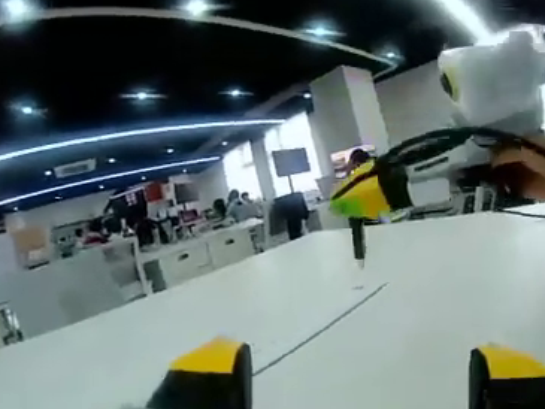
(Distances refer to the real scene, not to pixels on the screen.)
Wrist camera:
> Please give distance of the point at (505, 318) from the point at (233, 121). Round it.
Looks like 5.74 m.
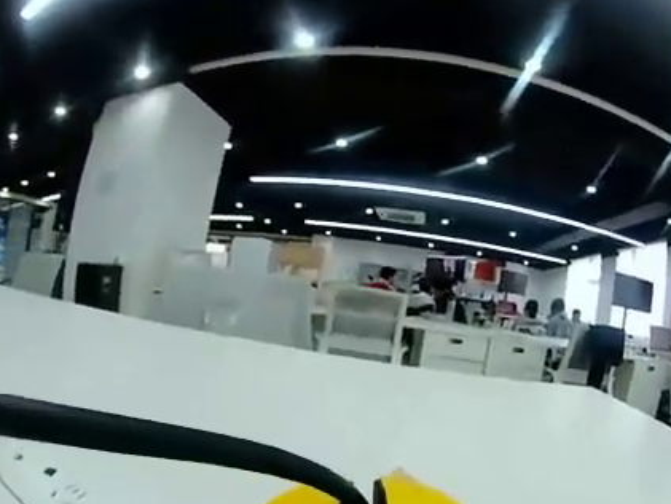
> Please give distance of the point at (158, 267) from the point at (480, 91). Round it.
Looks like 3.33 m.
